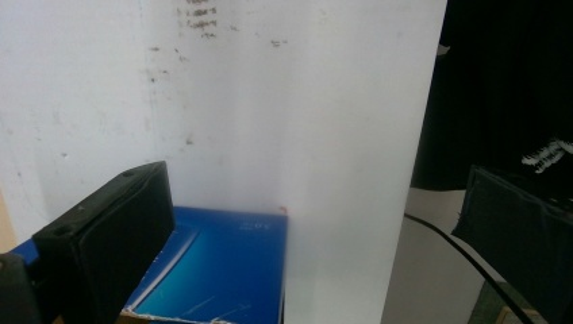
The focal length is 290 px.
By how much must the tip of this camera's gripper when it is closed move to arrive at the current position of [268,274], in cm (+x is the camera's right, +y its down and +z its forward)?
(-2.6, 9.2, 14.4)

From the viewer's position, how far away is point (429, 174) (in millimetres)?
475

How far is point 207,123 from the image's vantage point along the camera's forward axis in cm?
32.8

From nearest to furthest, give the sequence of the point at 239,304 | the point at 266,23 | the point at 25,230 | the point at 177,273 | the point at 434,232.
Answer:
the point at 239,304
the point at 177,273
the point at 266,23
the point at 25,230
the point at 434,232

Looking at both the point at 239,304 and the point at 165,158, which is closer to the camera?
the point at 239,304

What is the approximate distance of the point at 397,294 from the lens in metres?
1.233

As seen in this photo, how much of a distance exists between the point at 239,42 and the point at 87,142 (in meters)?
0.215

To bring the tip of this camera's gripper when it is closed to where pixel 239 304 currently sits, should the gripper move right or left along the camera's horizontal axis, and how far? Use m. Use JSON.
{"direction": "left", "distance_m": 0.046}

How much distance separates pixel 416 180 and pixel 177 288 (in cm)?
40.2

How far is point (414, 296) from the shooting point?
1.235 meters

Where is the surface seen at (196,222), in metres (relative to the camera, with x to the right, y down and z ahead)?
(-0.101, 0.067, 0.330)

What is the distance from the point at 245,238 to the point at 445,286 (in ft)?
4.028

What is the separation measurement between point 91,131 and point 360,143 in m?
0.308

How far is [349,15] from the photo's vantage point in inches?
11.27

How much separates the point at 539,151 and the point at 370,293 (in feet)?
0.977

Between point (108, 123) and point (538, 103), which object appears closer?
point (108, 123)

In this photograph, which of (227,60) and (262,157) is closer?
(227,60)

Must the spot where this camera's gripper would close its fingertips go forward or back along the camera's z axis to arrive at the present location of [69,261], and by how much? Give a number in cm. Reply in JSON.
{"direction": "back", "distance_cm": 5.7}

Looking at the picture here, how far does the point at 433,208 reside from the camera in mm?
1100

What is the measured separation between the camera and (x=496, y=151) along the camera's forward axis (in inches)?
16.59

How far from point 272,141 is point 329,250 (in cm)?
16.0

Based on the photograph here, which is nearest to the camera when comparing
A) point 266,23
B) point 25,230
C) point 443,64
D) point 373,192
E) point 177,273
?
point 177,273

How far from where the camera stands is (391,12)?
11.18 inches

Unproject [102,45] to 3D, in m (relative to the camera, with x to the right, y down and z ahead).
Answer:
(-0.193, -0.123, 0.304)

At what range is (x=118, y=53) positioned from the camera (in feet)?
1.005

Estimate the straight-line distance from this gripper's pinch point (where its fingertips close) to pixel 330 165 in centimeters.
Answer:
22.7

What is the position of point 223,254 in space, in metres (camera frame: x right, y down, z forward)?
(-0.060, 0.088, 0.279)
